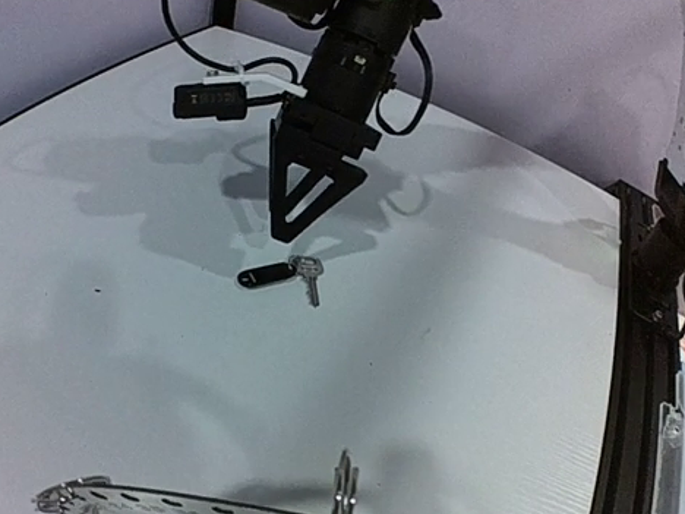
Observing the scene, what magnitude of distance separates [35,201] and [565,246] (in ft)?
1.81

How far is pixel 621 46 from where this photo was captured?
579 millimetres

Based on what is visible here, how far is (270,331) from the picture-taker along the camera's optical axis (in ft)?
1.21

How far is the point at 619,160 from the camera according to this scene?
67.0 centimetres

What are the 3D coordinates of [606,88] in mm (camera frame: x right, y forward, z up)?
(377, 624, 242)

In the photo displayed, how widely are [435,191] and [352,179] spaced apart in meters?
0.23

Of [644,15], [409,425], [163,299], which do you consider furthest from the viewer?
[644,15]

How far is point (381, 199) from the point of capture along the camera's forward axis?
1.679 feet

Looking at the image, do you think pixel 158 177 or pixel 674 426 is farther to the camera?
pixel 158 177

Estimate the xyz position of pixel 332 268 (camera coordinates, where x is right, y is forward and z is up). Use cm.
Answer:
(-0.8, 42.7, -1.0)

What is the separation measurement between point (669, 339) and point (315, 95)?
0.44 meters

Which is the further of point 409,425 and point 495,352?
point 495,352

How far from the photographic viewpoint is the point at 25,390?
0.29 meters

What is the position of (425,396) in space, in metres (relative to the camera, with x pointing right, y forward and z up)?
(0.061, 0.356, -0.101)

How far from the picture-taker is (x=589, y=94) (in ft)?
2.10

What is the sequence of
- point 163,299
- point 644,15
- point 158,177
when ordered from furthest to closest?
point 644,15 > point 158,177 > point 163,299

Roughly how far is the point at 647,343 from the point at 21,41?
0.79 metres

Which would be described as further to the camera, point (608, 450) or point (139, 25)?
point (139, 25)

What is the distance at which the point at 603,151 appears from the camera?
2.214 feet

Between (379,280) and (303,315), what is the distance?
8.1cm

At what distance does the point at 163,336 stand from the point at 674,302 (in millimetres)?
535

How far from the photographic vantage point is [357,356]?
0.37 m

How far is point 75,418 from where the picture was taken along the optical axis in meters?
0.28
